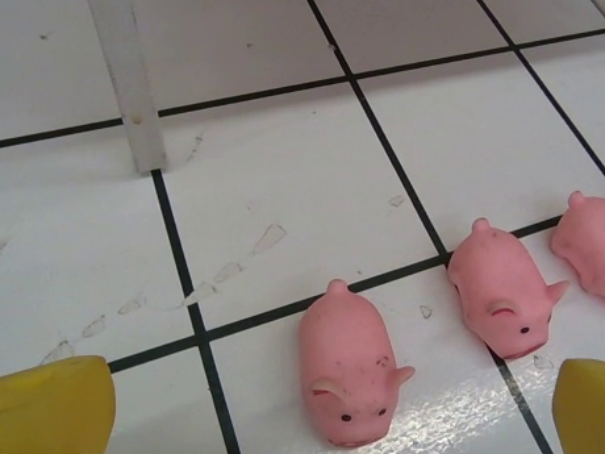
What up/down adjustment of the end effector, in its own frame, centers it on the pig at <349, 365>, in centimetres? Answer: You'd move 4.5 cm down.
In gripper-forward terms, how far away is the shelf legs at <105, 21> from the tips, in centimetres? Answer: 8.3 cm forward.
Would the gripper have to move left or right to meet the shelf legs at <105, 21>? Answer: It's left for the shelf legs at <105, 21>.
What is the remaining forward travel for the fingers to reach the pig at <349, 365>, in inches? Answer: Close to 2.0 in.
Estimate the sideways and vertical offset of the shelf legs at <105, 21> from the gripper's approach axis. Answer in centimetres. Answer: Shift 6.4 cm left and 5.1 cm up.
